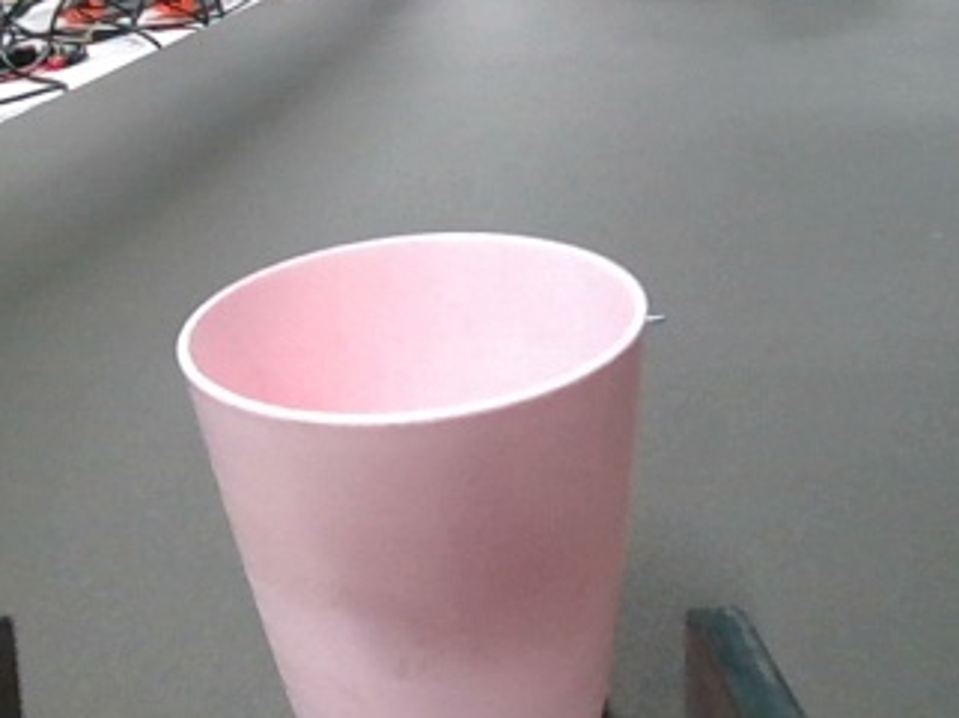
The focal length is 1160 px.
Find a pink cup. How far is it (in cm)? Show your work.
Location: (385, 594)
Edges: (233, 525), (623, 525)
Apparent size = 623 - 233 = 390 px
Real size ≈ 6.2 cm
Depth = focal length * real size / apparent size = 1160 * 6.2 / 390 = 18.4 cm
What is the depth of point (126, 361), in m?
0.384
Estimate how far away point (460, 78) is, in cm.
79.2
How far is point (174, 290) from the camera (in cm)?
44.6
